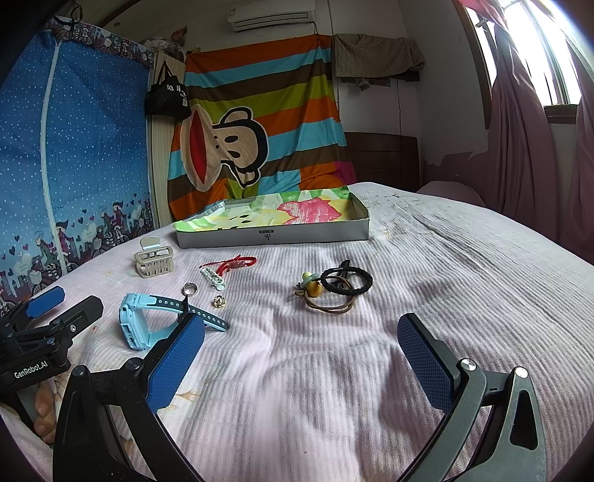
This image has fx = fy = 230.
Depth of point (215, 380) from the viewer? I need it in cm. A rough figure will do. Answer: Maybe 15cm.
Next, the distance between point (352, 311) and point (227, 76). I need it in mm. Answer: About 1991mm.
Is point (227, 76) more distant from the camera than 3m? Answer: No
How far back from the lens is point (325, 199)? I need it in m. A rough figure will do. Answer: The depth is 0.55m.
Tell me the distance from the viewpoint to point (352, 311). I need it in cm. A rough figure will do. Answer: The depth is 21cm.
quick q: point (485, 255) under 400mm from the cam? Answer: Yes
